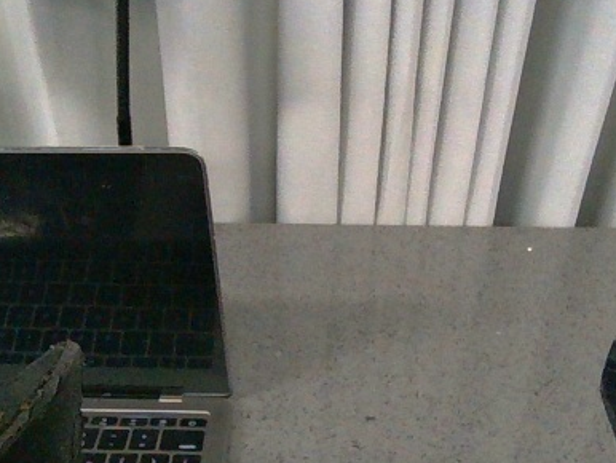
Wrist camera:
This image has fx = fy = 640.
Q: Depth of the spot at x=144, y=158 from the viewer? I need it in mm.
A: In this image, the depth of the spot at x=144, y=158 is roughly 282 millimeters.
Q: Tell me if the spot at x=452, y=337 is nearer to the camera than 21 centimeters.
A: no
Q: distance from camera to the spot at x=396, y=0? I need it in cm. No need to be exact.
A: Along the camera's viewing axis, the spot at x=396, y=0 is 51 centimeters out.
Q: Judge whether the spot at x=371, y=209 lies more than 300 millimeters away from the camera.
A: yes
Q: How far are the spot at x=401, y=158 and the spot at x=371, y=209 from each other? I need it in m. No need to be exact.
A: The Euclidean distance from the spot at x=401, y=158 to the spot at x=371, y=209 measures 0.06 meters.
